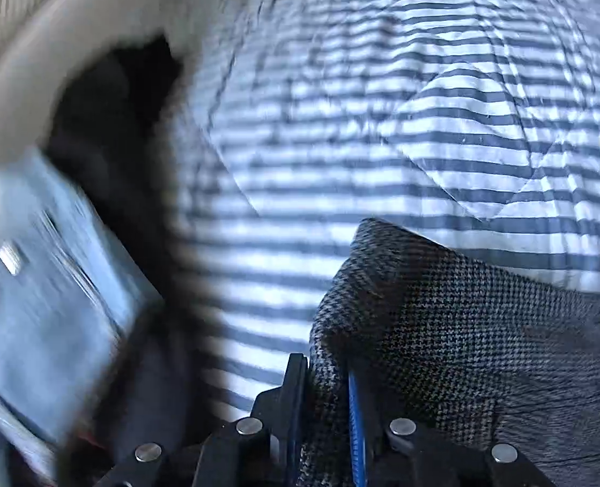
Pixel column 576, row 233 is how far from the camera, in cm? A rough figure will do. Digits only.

14

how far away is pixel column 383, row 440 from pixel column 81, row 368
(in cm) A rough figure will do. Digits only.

22

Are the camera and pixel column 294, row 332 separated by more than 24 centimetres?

no

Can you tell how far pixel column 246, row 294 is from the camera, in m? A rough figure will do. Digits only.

0.21

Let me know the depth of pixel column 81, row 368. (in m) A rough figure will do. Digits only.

0.19

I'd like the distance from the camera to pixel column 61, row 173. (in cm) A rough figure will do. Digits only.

24

